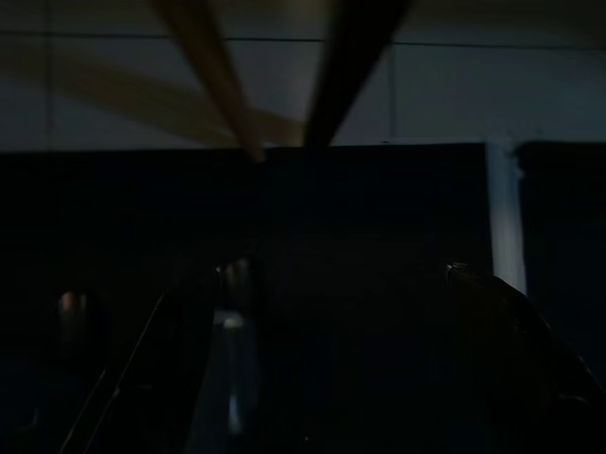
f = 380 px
pixel (292, 301) distance from viewpoint (centimetres) = 63
pixel (240, 296) depth (from camera) (centimetres) = 63
estimated depth of pixel (320, 279) (centimetres) = 64
which farther pixel (546, 393) vs pixel (559, 61) = pixel (559, 61)
